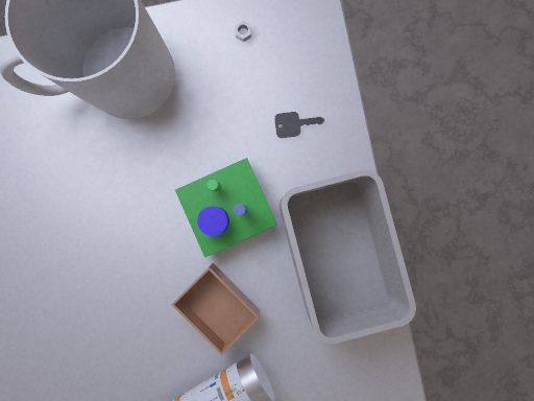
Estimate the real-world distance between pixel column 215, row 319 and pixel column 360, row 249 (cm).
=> 16.1
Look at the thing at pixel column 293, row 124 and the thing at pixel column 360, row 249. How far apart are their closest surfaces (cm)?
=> 5.3
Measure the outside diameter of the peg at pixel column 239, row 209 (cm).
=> 1.0
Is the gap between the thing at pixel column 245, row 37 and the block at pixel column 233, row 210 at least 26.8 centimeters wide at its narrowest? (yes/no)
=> no
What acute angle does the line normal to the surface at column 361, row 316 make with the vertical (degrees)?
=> 90
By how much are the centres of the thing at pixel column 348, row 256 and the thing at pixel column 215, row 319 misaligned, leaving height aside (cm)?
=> 12.9
